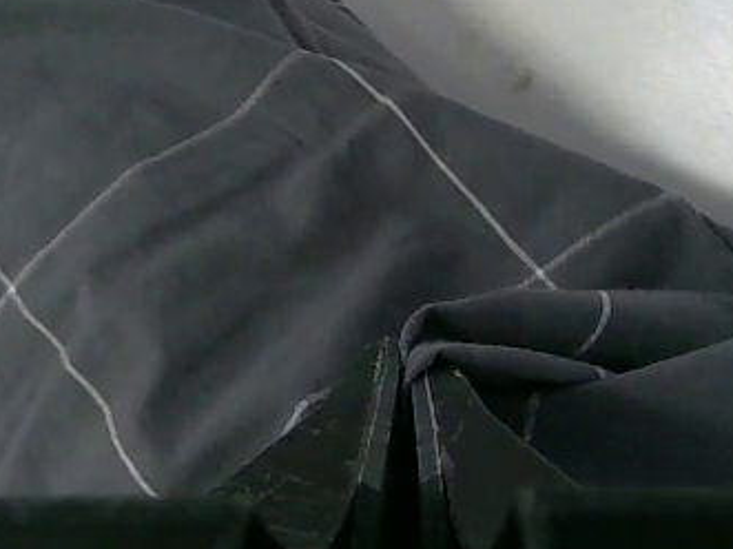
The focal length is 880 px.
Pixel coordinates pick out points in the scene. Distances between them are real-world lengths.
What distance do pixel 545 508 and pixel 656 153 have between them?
296 mm

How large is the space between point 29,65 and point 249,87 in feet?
0.214

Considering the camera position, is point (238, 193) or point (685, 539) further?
point (238, 193)

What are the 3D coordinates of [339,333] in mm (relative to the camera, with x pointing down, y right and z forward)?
(12, -6, 188)

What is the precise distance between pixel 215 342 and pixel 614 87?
0.199 metres

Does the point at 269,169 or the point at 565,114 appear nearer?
the point at 269,169

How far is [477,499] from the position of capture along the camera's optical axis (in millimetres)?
79

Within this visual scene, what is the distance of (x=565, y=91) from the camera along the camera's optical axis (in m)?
0.338

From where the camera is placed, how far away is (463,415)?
0.105 metres

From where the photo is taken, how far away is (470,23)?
0.368 metres

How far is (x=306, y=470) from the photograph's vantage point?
0.291 ft

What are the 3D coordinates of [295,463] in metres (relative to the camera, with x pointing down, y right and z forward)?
(0.019, -0.007, 0.090)

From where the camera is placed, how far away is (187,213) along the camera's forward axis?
21.3 cm

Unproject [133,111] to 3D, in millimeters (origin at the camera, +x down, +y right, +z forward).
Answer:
(-44, -62, 234)

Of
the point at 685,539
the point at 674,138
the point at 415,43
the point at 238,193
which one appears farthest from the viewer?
the point at 415,43

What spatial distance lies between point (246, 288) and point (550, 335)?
0.241 feet

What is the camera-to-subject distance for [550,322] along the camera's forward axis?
6.48 inches

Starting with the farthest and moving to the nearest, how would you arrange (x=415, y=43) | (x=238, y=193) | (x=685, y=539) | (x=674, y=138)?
(x=415, y=43), (x=674, y=138), (x=238, y=193), (x=685, y=539)

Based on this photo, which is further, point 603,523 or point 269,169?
point 269,169

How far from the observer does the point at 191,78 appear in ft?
0.782

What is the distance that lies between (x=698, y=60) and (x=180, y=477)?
0.748 feet

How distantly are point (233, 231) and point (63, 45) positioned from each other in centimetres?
8.7

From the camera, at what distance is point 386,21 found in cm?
40.2
